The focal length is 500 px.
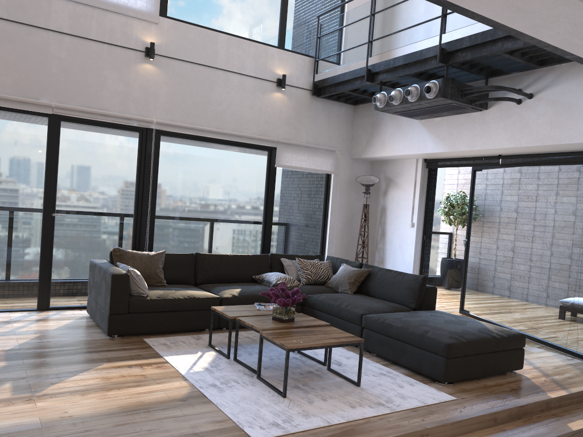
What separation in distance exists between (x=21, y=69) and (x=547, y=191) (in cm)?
569

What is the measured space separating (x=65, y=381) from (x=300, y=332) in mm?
1641

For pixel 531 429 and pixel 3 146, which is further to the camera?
pixel 3 146

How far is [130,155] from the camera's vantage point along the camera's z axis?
18.6 ft

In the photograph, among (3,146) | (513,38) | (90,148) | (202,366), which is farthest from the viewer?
(90,148)

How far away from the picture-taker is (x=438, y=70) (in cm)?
531

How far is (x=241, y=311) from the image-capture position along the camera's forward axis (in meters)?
4.31

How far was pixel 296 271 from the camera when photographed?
238 inches

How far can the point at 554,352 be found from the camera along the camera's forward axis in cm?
532

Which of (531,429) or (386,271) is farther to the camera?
(386,271)

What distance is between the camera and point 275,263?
613 cm

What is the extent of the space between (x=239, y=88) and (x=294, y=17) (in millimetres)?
1323

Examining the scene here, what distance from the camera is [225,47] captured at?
6102 mm

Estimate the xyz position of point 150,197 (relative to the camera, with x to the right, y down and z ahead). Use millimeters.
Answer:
(-1613, -327, 5778)

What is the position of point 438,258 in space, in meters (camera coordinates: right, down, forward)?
(2.91, 0.64, 10.00)

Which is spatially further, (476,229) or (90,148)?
(476,229)

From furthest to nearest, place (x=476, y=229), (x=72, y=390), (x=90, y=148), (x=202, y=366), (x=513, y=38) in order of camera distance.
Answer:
(x=476, y=229), (x=90, y=148), (x=513, y=38), (x=202, y=366), (x=72, y=390)

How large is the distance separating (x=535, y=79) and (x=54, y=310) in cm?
540

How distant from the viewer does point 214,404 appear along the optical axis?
3169 mm

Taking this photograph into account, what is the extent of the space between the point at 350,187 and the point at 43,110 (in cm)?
406

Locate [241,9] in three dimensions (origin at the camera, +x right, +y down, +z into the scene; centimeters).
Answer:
(-62, -269, 625)

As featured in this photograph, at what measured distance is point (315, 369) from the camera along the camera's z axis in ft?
13.1

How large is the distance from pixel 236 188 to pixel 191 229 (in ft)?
2.59
